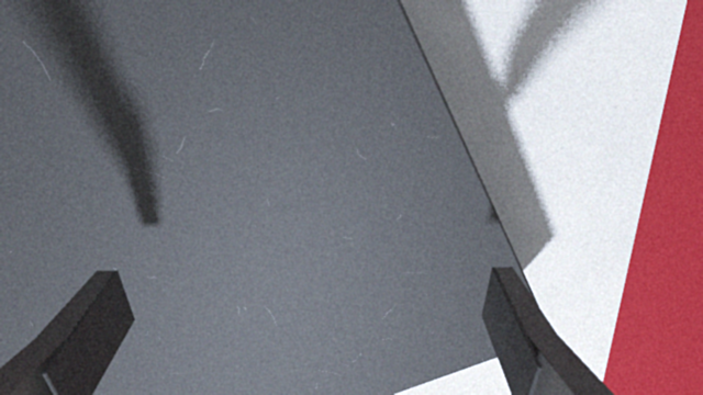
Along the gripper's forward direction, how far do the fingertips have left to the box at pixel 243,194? 22 mm
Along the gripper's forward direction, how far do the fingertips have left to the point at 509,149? 57 mm
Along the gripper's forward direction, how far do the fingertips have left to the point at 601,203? 57 mm
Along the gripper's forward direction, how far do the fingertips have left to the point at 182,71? 22 mm
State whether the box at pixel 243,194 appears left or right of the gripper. left
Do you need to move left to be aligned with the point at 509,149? no
